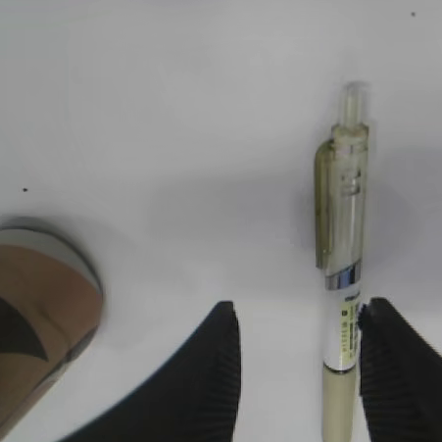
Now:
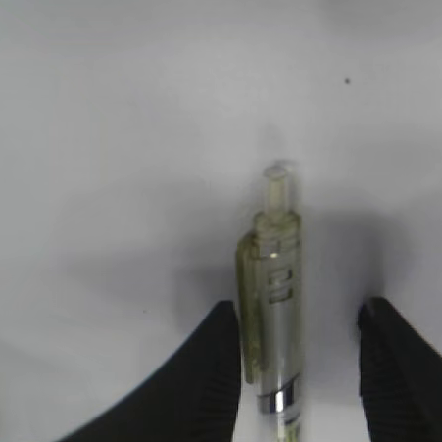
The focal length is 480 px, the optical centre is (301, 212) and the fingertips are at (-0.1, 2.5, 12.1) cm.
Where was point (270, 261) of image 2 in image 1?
[343, 161]
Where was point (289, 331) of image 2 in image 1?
[355, 222]
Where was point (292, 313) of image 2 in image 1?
[359, 206]
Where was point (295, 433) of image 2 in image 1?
[355, 308]
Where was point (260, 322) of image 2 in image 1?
[329, 217]
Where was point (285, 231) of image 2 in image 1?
[356, 137]
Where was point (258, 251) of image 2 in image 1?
[334, 154]
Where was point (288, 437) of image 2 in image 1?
[349, 311]
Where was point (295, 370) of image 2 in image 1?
[357, 256]
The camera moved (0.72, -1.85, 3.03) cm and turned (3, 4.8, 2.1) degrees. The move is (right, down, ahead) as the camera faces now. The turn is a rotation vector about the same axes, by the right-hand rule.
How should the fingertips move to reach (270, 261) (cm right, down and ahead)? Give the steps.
Match in image 1: (343, 161)
Lens distortion: small
Without the rotation = (343, 161) rotated by (-3, -4.8, -2.1) degrees = (301, 186)
Parallax in y = 186 - 261 = -75 px
Pixels from centre = 186 - 212 = -26 px
Depth = (focal length × move down - pixels from centre × move ahead) / parallax = (480 × (-1.85) - (-26) × 3.03) / (-75) = (-888 - (-78.78)) / (-75) = -809.22 / (-75) = 10.8 cm
Right of the camera = (x - centre x) × depth / focal length = (270 - 301) × 10.8 / 480 = -0.7 cm
Down from the camera = (y - centre y) × depth / focal length = (261 - 212) × 10.8 / 480 = 1.1 cm
Offset = (right, down, depth) - fingertips = (-0.7, 1.1, 10.8) - (-0.1, 2.5, 12.1) = (-0.6, -1.4, -1.3) cm
Would the fingertips close on that exact spot? no
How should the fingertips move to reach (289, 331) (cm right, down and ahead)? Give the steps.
Match in image 1: (355, 222)
Lens distortion: small
Without the rotation = (355, 222) rotated by (-3, -4.8, -2.1) degrees = (315, 246)
Parallax in y = 246 - 331 = -85 px
Pixels from centre = 246 - 212 = 34 px
Depth = (focal length × move down - pixels from centre × move ahead) / parallax = (480 × (-1.85) - 34 × 3.03) / (-85) = (-888 - 103.02) / (-85) = -991.02 / (-85) = 11.7 cm
Right of the camera = (x - centre x) × depth / focal length = (289 - 301) × 11.7 / 480 = -0.3 cm
Down from the camera = (y - centre y) × depth / focal length = (331 - 212) × 11.7 / 480 = 2.9 cm
Offset = (right, down, depth) - fingertips = (-0.3, 2.9, 11.7) - (-0.1, 2.5, 12.1) = (-0.2, 0.4, -0.4) cm
Would the fingertips close on that exact spot? yes
